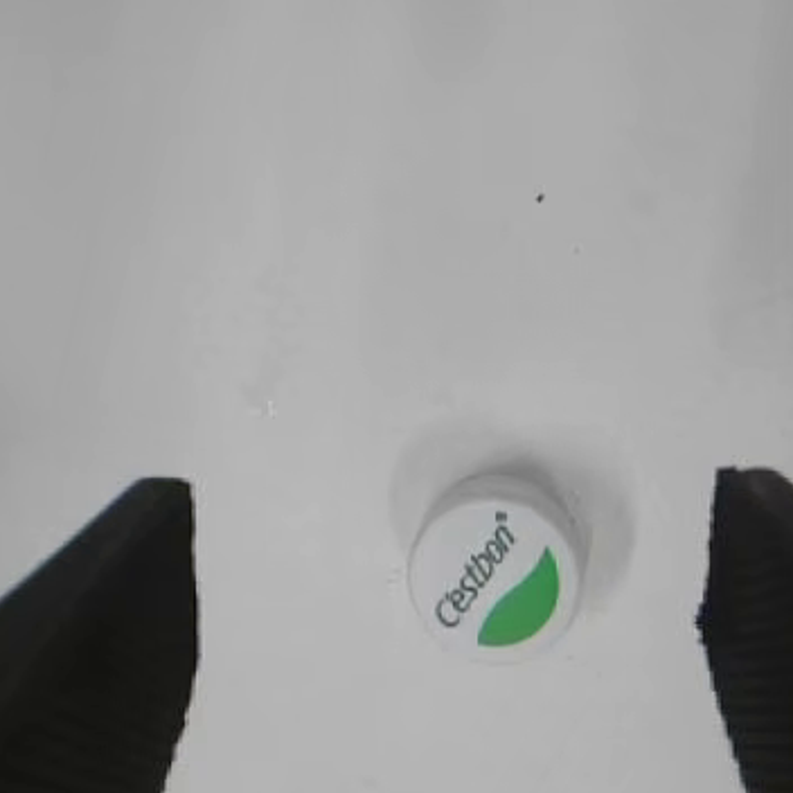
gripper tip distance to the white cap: 9.9 cm
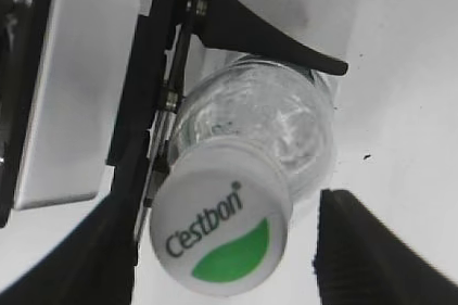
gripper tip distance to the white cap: 0.8 cm
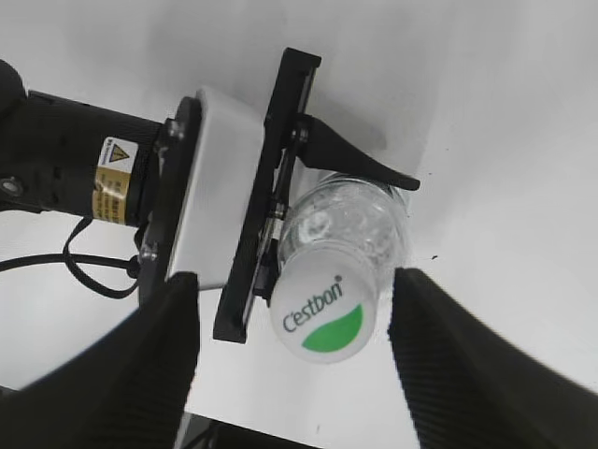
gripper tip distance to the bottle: 2.7 cm
